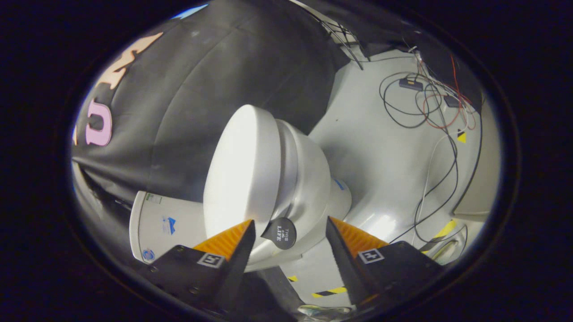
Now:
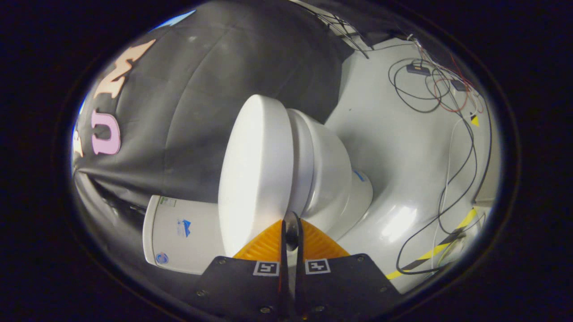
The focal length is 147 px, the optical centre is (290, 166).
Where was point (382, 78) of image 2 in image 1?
[372, 91]
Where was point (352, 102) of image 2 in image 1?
[340, 112]
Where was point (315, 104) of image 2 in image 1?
[302, 112]
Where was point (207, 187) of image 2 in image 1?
[192, 186]
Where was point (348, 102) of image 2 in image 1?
[336, 112]
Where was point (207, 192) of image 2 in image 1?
[192, 192]
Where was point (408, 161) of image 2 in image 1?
[388, 173]
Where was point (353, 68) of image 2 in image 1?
[346, 78]
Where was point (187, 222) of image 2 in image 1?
[172, 220]
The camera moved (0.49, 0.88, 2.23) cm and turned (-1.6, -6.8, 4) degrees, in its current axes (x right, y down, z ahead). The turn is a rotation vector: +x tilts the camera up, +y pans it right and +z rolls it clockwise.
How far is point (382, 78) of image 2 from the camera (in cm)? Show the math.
In image 1: (372, 91)
Lens distortion: too large to triangulate
Estimated depth: about 50.2 cm
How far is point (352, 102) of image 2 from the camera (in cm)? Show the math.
In image 1: (340, 112)
Lens distortion: too large to triangulate
Estimated depth: about 65.7 cm
